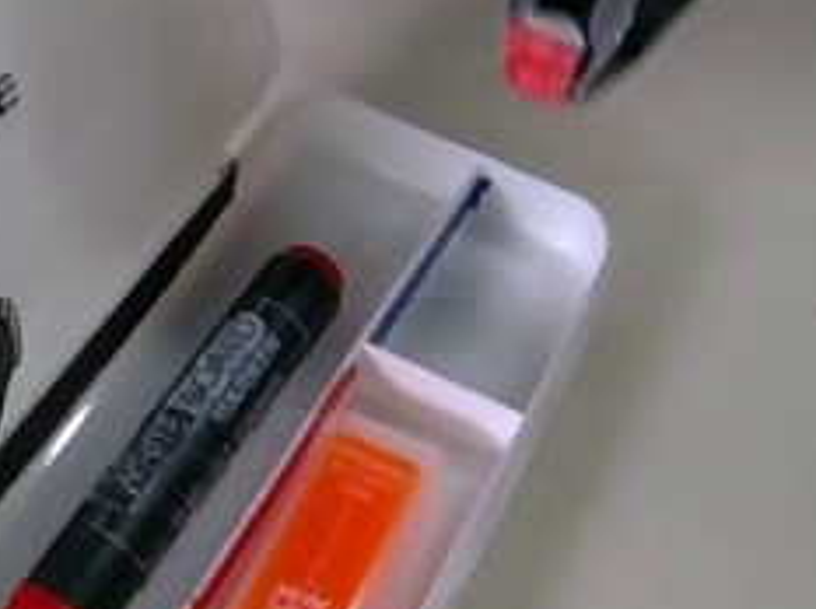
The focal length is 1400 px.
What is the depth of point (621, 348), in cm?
30.5
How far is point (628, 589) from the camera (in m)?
0.269
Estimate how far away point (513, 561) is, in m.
0.271
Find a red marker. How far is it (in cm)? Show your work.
Position in the image: (89, 575)
Edge pixels: (91, 492), (168, 547)
Apparent size = √((168 - 91)² + (547 - 492)²) = 95 px
True size ≈ 1.7 cm
Depth = focal length × true size / apparent size = 1400 × 1.7 / 95 = 25.1 cm
